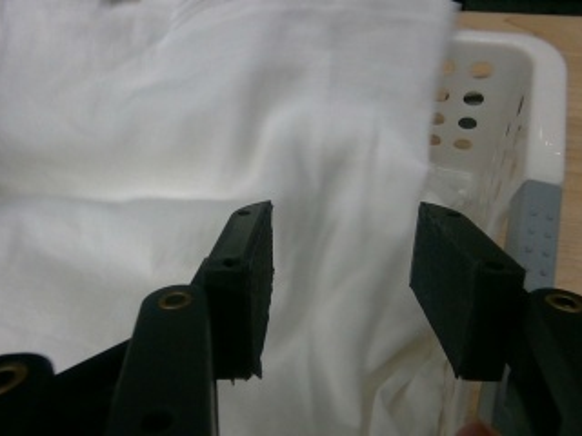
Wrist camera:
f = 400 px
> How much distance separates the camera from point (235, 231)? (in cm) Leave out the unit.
8.6
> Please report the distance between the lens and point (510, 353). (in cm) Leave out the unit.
6.9
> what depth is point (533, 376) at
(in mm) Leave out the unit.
63
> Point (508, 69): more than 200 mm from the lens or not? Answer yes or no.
No.
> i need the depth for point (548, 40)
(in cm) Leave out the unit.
25.0
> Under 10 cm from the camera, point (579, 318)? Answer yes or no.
Yes.
